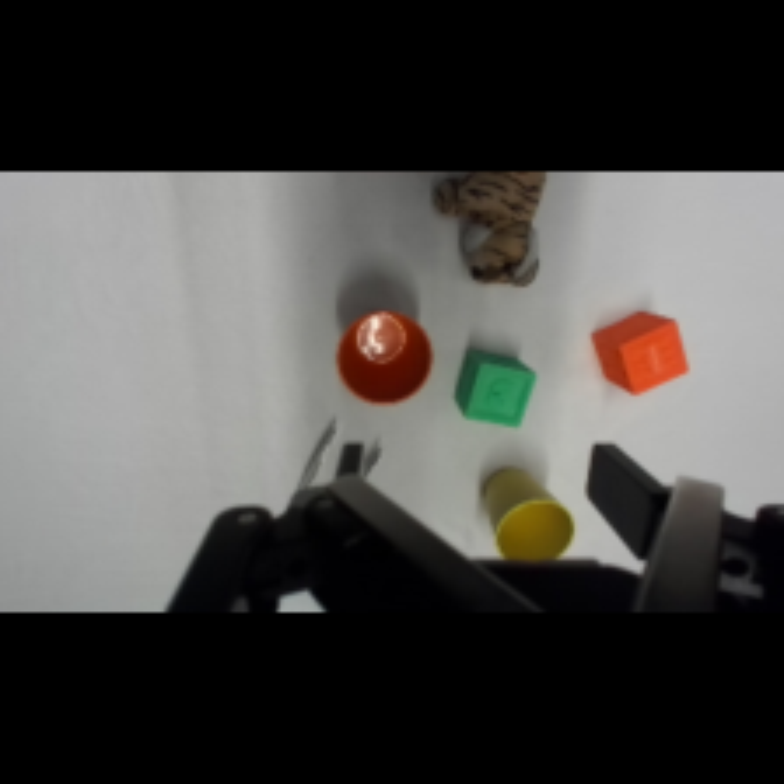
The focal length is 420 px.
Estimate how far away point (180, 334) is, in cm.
40.9
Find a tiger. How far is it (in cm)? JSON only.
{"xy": [502, 201], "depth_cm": 34.3}
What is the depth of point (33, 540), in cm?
47.2
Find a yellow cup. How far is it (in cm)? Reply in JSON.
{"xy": [530, 523], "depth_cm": 47.1}
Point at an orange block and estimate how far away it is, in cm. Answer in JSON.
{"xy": [642, 351], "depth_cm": 39.3}
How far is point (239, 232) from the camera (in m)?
0.38
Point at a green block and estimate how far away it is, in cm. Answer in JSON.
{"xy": [491, 386], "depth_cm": 39.6}
